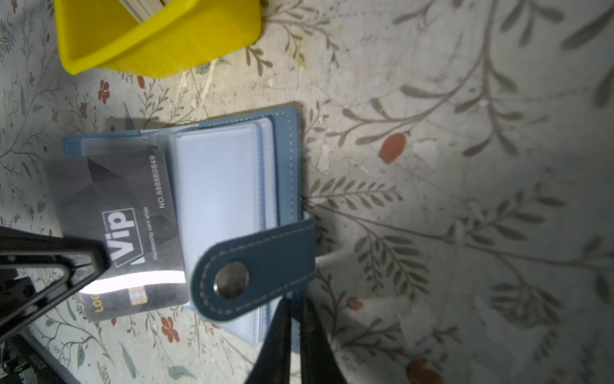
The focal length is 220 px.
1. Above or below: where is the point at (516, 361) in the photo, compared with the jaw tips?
below
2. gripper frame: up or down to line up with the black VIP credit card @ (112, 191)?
up
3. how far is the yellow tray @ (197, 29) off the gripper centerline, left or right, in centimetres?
left: 3.8 cm
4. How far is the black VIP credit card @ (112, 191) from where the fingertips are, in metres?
about 0.105 m
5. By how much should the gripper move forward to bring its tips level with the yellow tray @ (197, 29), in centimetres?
about 3.1 cm
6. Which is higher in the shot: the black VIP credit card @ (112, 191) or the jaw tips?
the black VIP credit card @ (112, 191)
